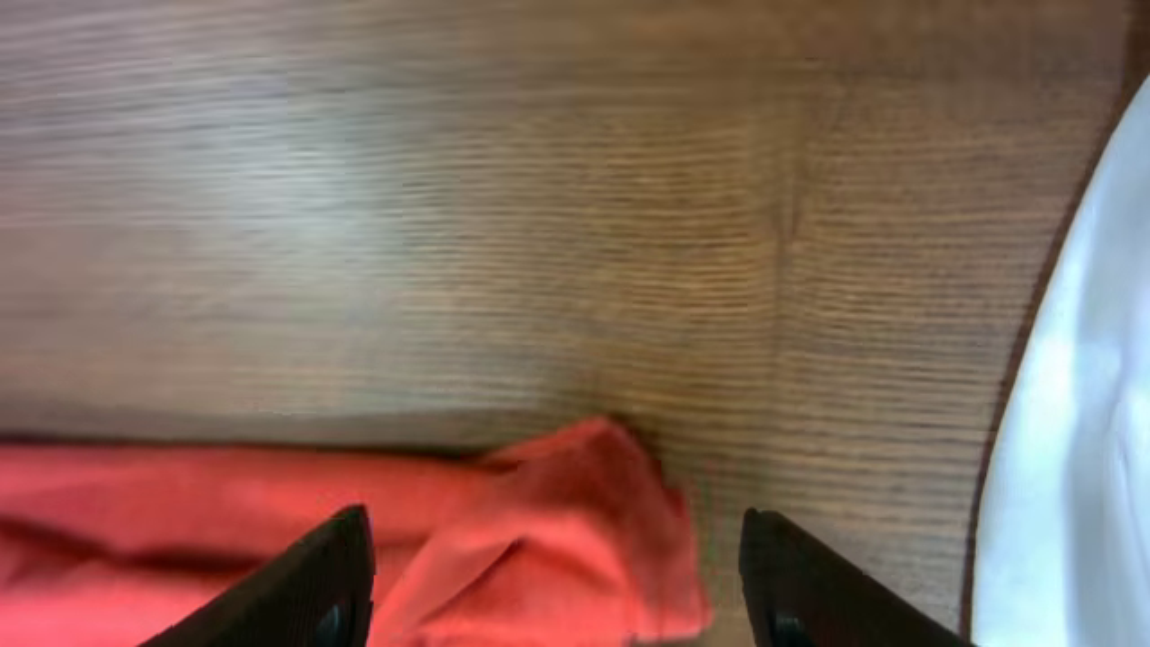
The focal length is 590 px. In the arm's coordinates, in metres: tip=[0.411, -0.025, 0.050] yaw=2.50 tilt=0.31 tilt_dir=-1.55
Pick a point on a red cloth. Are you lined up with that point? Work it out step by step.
Red cloth: pixel (536, 538)
Going straight down, the gripper lands at: (613, 415)
Gap right in the image ≈ -0.015 m
Gap up in the image ≈ -0.025 m
Image right, in the arm's axes = (cos(yaw), sin(yaw)) = (cos(2.50), sin(2.50)) = (-0.801, 0.598)
Image up, in the arm's axes = (-sin(yaw), cos(yaw)) = (-0.598, -0.801)
Move = gap right * image right + gap up * image up = -0.015 * (-0.801, 0.598) + (-0.025) * (-0.598, -0.801) = (0.027, 0.011) m
New position = tip + move = (0.411, -0.025) + (0.027, 0.011) = (0.438, -0.014) m
Length of the move = sqrt(0.027^2 + 0.011^2) = 0.029 m
Lined up (within 0.02 m)? 0.029 >= 0.02, so no
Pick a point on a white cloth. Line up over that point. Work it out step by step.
White cloth: pixel (1064, 522)
Going straight down, the gripper lands at: (613, 415)
Gap right in the image ≈ 0.102 m
Gap up in the image ≈ -0.015 m
Image right, in the arm's axes = (cos(yaw), sin(yaw)) = (cos(2.50), sin(2.50)) = (-0.801, 0.598)
Image up, in the arm's axes = (-sin(yaw), cos(yaw)) = (-0.598, -0.801)
Move = gap right * image right + gap up * image up = 0.102 * (-0.801, 0.598) + (-0.015) * (-0.598, -0.801) = (-0.073, 0.073) m
New position = tip + move = (0.411, -0.025) + (-0.073, 0.073) = (0.338, 0.048) m
Length of the move = sqrt((-0.073)^2 + 0.073^2) = 0.103 m
Lined up before moving (within 0.02 m)? 0.103 >= 0.02, so no
